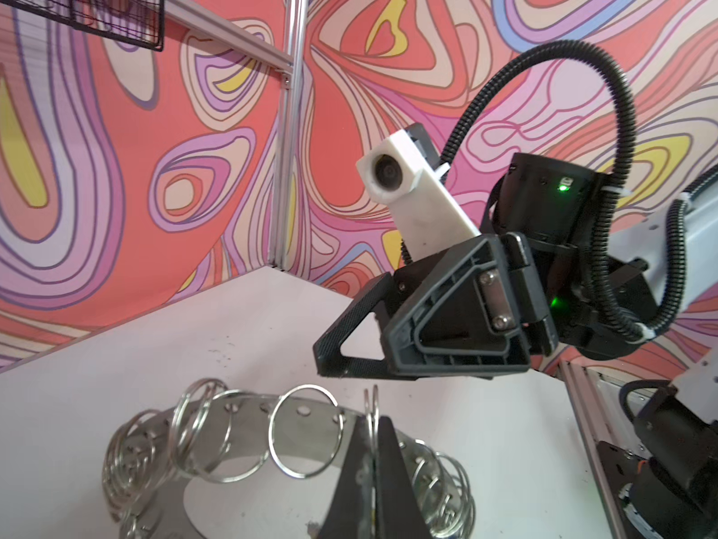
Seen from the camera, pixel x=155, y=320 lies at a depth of 525 mm.
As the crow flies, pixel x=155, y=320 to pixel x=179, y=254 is 133 mm.
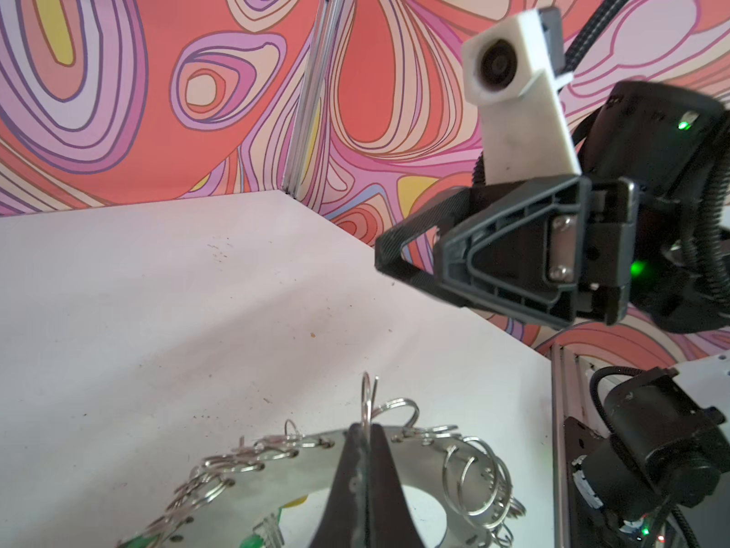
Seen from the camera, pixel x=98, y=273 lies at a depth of 370 mm.
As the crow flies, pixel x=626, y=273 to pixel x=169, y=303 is 427 mm.
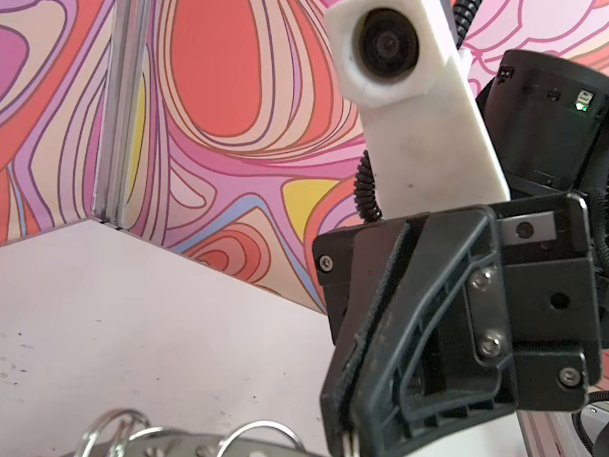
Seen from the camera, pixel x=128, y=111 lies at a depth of 754 mm.
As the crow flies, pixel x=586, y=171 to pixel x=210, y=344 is 440 mm.
